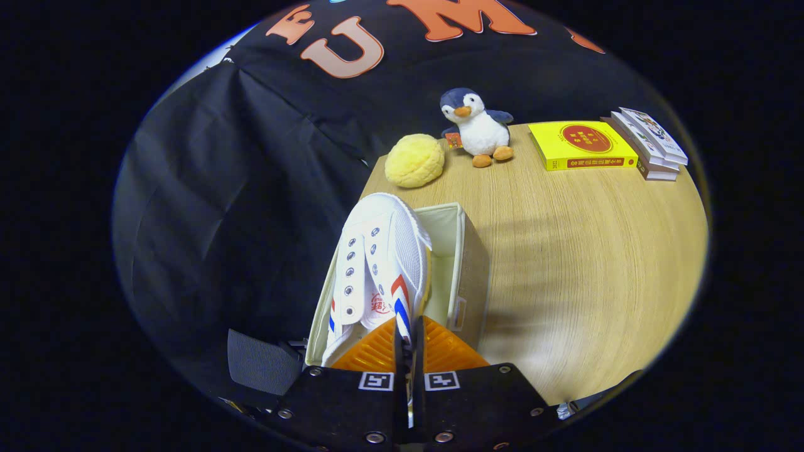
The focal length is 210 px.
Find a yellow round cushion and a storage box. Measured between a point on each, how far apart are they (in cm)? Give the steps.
Yellow round cushion: at (415, 161), depth ~ 44.8 cm
Storage box: at (467, 264), depth ~ 20.8 cm
Difference across the image ~ 23.2 cm
Depth difference = 44.8 - 20.8 = 24.0 cm
Distance = sqrt(difference across the image**2 + depth difference**2) = sqrt(23.2**2 + 24.0**2) = 33.4 cm
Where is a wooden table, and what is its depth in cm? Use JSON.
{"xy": [584, 250], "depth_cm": 25.0}
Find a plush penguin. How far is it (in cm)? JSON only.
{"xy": [477, 129], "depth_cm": 39.1}
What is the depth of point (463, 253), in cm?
20.0
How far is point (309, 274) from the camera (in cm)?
93.4
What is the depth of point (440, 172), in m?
0.493
